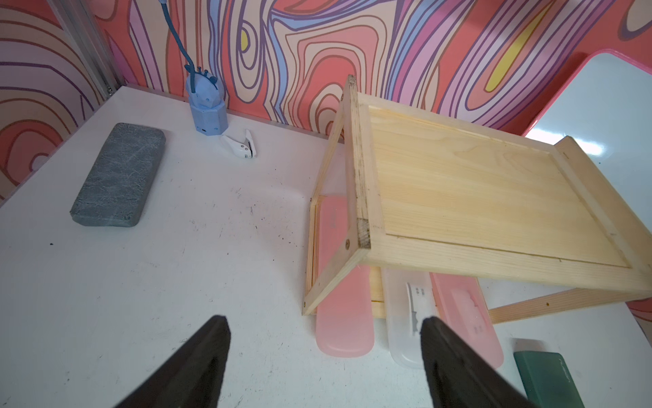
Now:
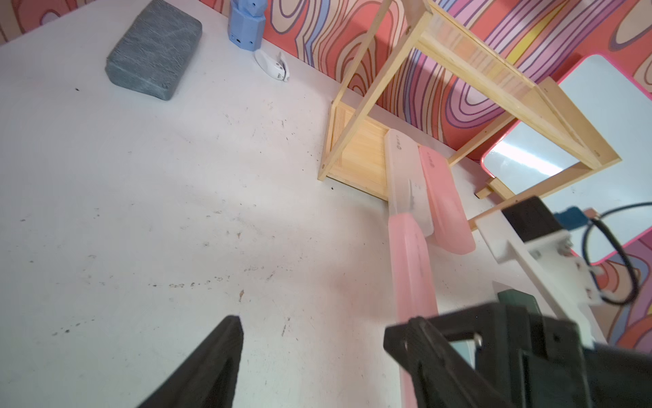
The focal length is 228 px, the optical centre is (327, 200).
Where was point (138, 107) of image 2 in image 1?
[106, 244]
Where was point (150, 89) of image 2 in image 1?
[115, 224]
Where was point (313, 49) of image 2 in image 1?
[282, 109]
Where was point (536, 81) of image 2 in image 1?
[534, 89]
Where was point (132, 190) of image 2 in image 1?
[101, 341]
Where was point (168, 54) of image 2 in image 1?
[129, 181]
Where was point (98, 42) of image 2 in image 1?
[72, 182]
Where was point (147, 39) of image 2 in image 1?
[108, 173]
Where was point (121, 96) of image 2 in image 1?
[91, 236]
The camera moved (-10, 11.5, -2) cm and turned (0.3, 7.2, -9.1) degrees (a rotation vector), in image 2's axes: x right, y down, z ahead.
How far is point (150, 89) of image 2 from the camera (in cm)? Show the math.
In image 1: (115, 224)
Lens distortion: small, but non-square pixels can throw off triangulation
Estimated depth ≈ 29.0 cm
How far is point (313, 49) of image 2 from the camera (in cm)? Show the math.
In image 1: (282, 109)
Lens distortion: small, but non-square pixels can throw off triangulation
Estimated depth ≈ 52.2 cm
